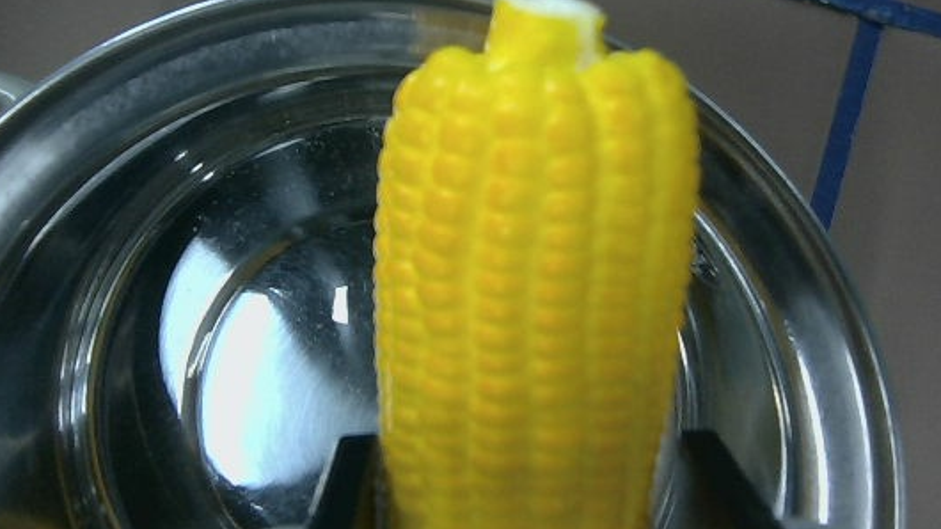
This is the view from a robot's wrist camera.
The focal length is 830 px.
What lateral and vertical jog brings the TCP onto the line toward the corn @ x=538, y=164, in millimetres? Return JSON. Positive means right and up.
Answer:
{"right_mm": 0, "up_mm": 63}
